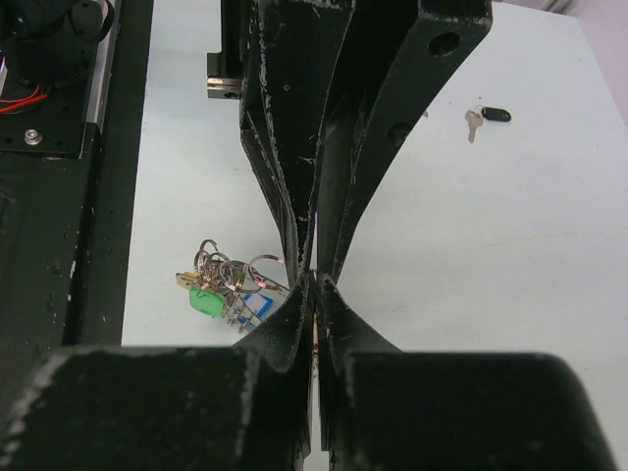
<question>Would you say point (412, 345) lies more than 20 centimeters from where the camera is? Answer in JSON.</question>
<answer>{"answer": true}</answer>
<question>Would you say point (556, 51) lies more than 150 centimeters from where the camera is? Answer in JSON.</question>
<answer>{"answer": false}</answer>
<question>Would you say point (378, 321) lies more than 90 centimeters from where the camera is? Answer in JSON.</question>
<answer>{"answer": false}</answer>
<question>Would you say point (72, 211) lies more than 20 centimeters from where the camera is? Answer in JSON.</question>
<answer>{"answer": true}</answer>
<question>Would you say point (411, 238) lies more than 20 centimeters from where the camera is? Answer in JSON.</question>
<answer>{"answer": true}</answer>
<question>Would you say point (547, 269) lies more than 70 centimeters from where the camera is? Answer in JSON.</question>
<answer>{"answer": false}</answer>
